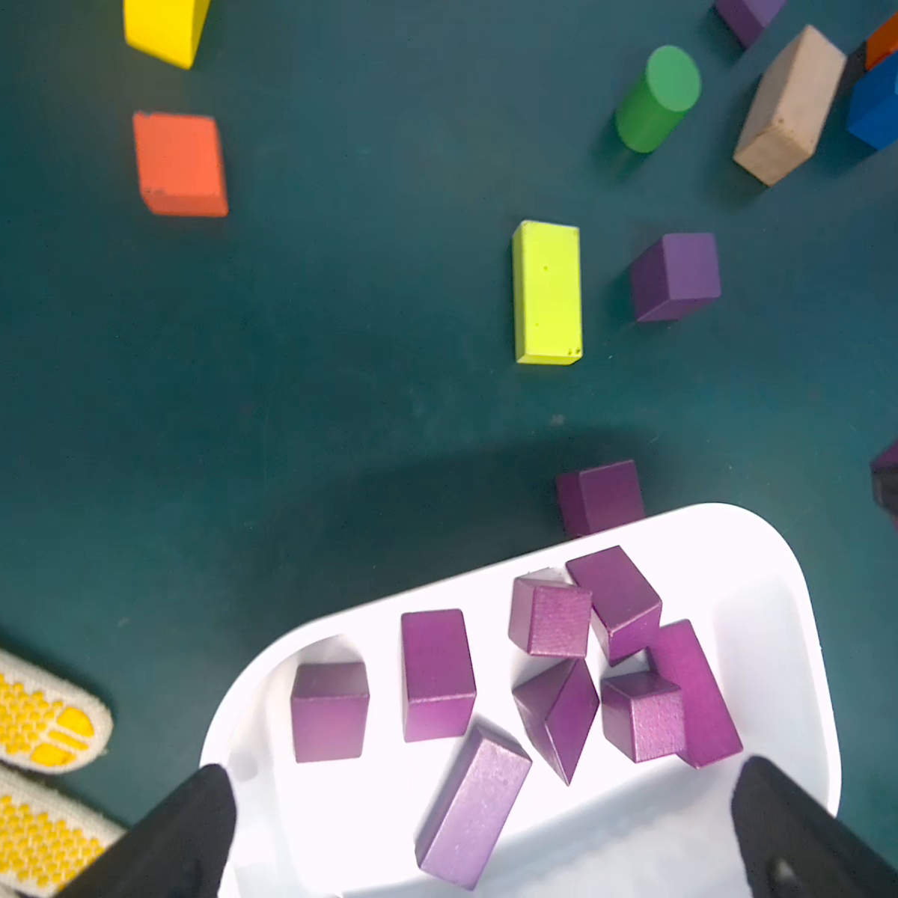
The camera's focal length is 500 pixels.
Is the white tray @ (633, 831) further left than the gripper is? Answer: no
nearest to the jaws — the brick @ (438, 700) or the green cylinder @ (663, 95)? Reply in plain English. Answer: The brick — that one's closer.
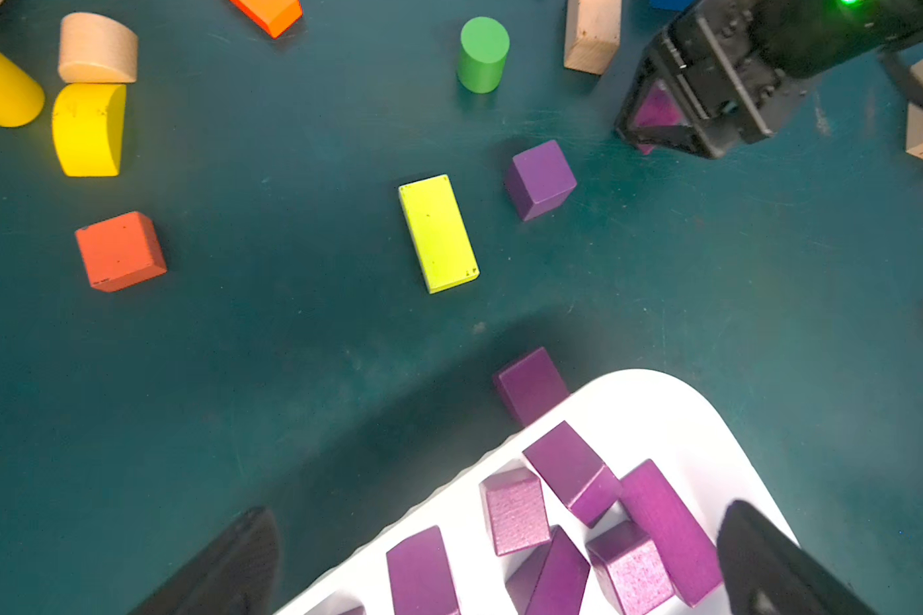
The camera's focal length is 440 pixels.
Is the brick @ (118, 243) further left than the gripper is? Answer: yes
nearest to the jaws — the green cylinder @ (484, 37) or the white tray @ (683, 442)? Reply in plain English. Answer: The white tray — that one's closer.
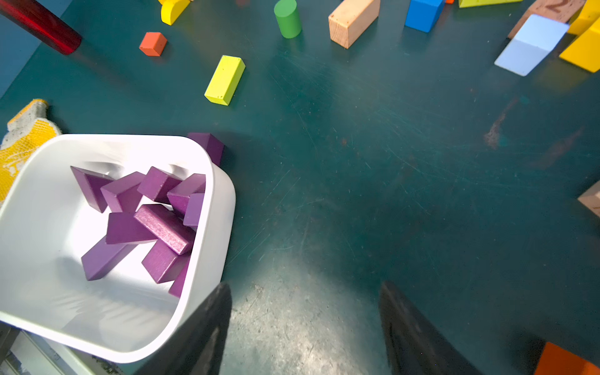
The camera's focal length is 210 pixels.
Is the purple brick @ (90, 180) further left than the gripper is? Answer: yes
